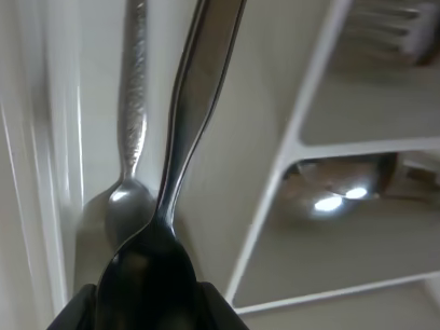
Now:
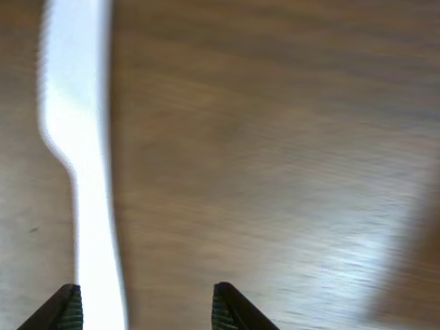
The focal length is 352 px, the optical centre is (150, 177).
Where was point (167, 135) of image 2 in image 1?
out of view
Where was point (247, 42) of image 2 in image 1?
out of view
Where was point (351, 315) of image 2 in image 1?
out of view
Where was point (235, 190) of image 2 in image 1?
out of view
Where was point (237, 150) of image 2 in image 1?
out of view
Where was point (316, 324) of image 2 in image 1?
out of view
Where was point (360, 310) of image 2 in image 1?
out of view
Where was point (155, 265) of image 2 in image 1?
out of view
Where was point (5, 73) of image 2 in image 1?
out of view
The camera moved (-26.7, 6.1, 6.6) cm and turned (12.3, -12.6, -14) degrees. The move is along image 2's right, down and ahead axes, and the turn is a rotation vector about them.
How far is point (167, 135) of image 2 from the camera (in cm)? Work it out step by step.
Match in image 1: out of view, so can't triangulate
Depth by eye ≈ 12.8 cm
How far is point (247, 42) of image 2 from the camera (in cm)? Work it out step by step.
Match in image 1: out of view, so can't triangulate
Depth by eye ≈ 11.3 cm
